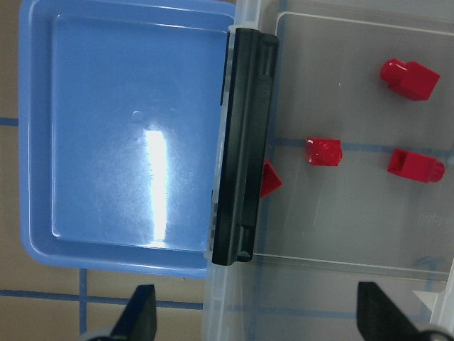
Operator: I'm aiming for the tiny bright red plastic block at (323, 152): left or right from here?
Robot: right
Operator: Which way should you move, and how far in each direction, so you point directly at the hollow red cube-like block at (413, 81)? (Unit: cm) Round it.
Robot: right by 20 centimeters and up by 14 centimeters
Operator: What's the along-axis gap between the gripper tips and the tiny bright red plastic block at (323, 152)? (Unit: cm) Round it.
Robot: 21 centimeters
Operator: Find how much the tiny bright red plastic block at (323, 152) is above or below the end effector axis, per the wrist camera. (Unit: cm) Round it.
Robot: up by 6 centimeters
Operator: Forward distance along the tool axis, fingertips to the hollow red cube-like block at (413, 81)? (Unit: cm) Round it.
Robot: 23 centimeters
